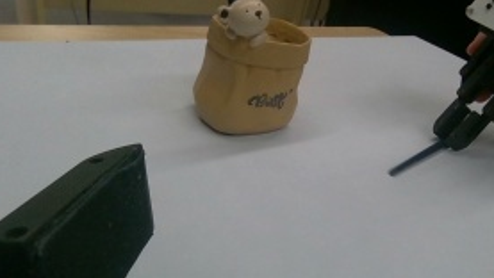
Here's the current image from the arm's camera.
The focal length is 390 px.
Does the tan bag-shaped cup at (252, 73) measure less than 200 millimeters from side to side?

yes

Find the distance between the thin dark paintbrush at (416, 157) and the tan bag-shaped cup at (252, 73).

Taking depth into account, the thin dark paintbrush at (416, 157) and the tan bag-shaped cup at (252, 73) are 164 millimeters apart.

